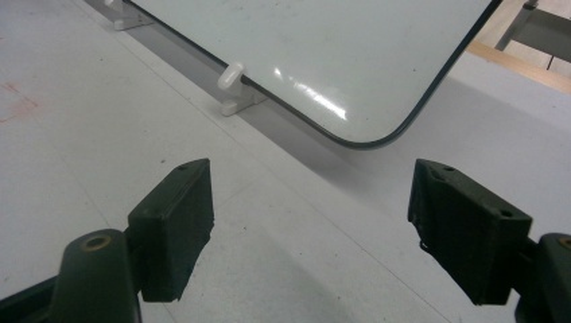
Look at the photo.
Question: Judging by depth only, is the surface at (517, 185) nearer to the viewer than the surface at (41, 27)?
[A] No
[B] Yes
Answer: [B]

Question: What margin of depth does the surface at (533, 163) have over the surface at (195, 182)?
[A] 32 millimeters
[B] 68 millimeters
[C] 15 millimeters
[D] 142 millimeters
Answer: [D]

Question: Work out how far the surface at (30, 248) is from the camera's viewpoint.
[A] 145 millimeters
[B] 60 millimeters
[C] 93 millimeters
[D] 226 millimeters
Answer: [A]

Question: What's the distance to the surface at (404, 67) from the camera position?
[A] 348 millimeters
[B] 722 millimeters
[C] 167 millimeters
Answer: [C]

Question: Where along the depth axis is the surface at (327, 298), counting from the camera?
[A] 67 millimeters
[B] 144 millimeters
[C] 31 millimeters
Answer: [B]

